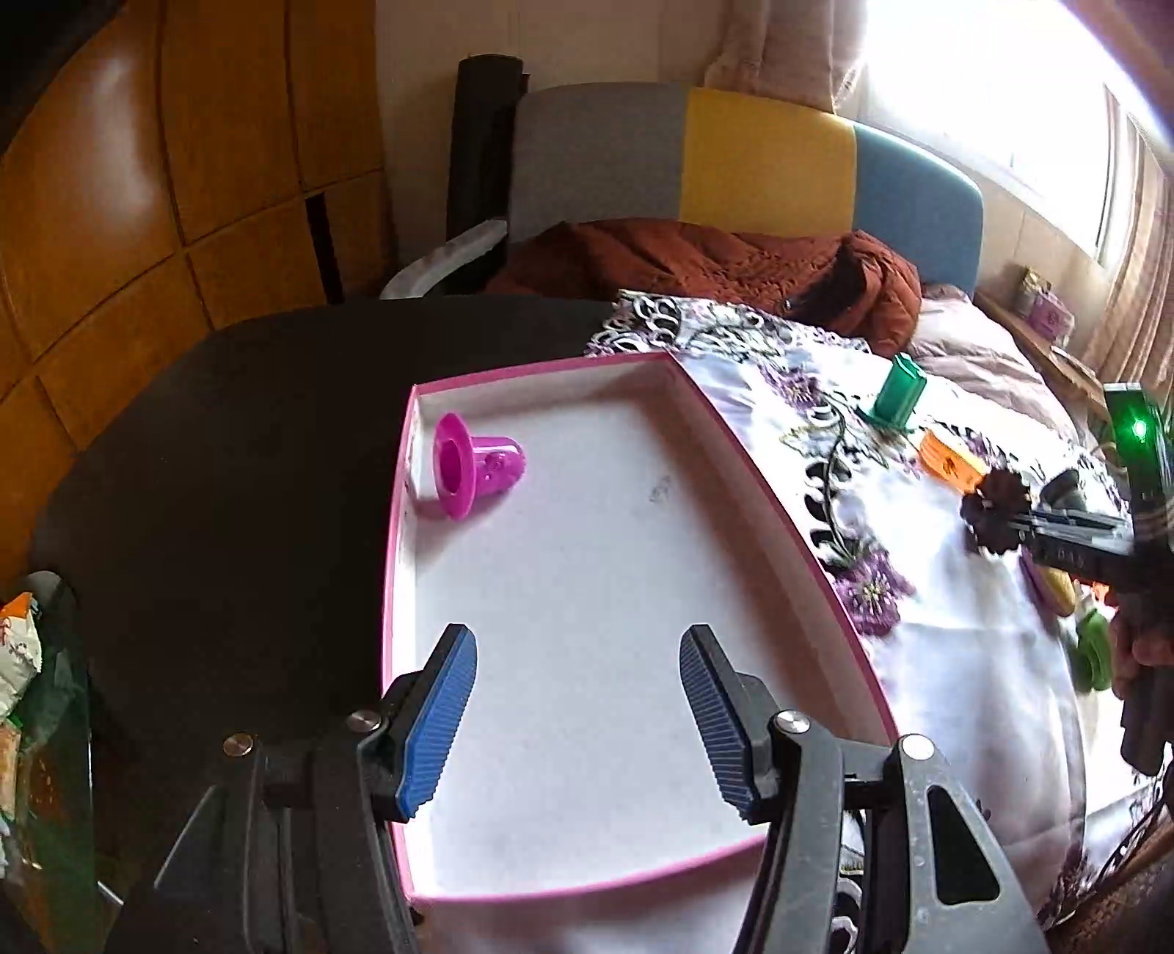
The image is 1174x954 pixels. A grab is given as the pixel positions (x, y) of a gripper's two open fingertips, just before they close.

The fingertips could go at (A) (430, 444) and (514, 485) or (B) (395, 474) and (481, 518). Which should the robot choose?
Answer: A

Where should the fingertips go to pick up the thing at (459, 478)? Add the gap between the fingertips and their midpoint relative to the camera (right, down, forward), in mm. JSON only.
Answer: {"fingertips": [[417, 443], [531, 489]], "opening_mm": 87, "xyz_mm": [-61, -28, 248]}

